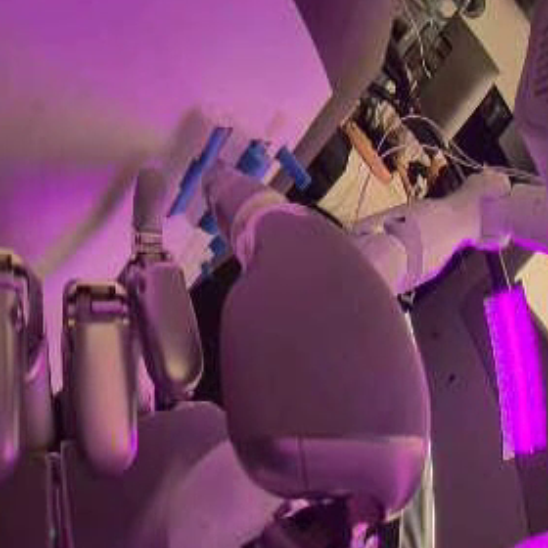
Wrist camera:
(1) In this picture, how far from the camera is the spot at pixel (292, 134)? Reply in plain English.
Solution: I'd say 0.307 meters.
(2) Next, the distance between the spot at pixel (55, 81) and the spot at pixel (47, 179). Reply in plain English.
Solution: Approximately 0.032 meters.
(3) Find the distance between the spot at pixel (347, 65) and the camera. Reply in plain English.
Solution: I'd estimate 0.308 meters.
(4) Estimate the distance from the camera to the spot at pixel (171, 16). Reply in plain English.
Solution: I'd estimate 0.067 meters.
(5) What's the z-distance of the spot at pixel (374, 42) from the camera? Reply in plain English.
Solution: 0.346 meters, roughly.
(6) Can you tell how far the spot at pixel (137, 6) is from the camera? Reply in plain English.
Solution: Roughly 0.054 meters.
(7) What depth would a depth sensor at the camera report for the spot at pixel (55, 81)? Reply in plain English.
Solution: About 0.047 meters from the camera.
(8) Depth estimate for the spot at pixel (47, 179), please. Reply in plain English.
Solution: Its depth is about 0.065 meters.
